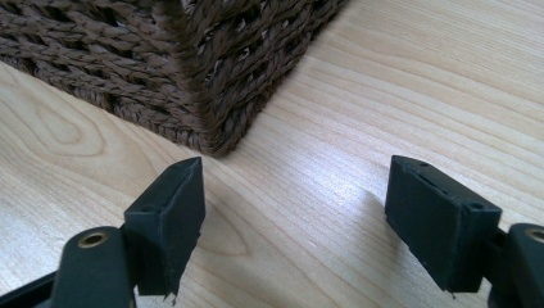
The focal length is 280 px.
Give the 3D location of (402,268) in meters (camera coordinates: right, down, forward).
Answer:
(0.048, 0.043, 0.103)

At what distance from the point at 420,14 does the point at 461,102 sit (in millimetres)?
73

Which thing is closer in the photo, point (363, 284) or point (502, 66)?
point (363, 284)

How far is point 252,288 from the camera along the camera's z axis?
0.099 metres

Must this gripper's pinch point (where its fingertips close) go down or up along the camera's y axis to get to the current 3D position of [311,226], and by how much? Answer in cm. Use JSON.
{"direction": "down", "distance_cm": 2.2}

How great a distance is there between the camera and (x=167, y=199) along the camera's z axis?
6.5cm

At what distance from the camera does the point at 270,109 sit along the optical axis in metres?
0.139

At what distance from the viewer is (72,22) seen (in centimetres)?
9.1

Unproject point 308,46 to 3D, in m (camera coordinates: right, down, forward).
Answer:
(0.022, -0.063, 0.163)

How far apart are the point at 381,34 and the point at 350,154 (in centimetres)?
9.0

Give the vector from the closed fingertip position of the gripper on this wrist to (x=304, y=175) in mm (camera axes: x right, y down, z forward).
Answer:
(6, 3, 9)

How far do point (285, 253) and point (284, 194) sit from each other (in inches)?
0.94

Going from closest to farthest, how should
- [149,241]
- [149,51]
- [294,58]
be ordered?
[149,241], [149,51], [294,58]

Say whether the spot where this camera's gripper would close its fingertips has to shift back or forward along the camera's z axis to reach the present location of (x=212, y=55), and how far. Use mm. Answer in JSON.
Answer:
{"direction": "back", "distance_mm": 27}

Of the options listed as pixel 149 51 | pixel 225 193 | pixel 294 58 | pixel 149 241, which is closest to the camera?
pixel 149 241

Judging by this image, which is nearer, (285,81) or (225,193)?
(225,193)

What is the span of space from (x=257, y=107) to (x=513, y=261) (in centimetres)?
10.5

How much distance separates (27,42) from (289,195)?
129mm

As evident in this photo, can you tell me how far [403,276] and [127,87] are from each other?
0.125 metres

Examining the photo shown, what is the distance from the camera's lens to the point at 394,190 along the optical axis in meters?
0.088

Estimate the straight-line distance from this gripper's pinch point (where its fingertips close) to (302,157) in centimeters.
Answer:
1.5

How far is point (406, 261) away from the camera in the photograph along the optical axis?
0.104m

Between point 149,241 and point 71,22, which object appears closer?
point 149,241

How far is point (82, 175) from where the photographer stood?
0.121 m

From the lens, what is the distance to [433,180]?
2.91 inches

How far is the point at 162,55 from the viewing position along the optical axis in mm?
82

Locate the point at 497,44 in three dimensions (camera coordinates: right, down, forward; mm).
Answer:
(134, -65, 165)
